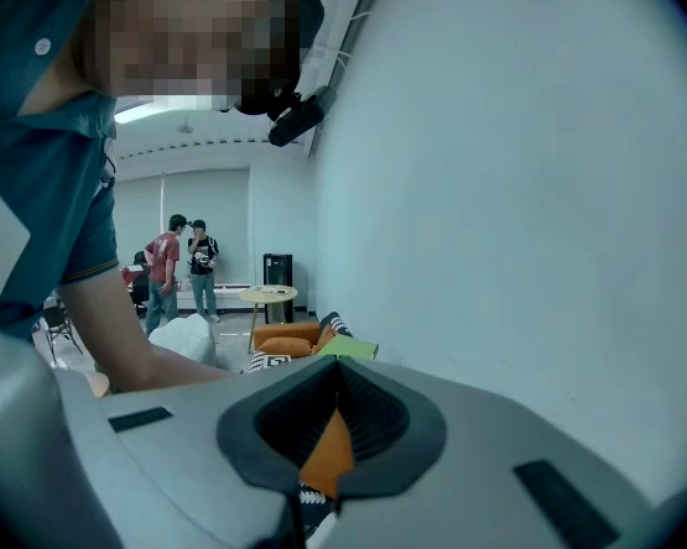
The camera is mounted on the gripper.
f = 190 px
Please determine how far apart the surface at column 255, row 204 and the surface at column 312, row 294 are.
roughly 1.74 m
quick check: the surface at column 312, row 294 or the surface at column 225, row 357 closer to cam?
That's the surface at column 225, row 357.
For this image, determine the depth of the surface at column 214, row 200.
Somewhere near 2.65 m.
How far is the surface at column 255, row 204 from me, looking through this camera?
It's roughly 2.73 m from the lens.
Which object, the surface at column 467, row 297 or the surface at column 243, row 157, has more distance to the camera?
the surface at column 243, row 157
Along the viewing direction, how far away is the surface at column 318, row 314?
The depth is 2.72 m.
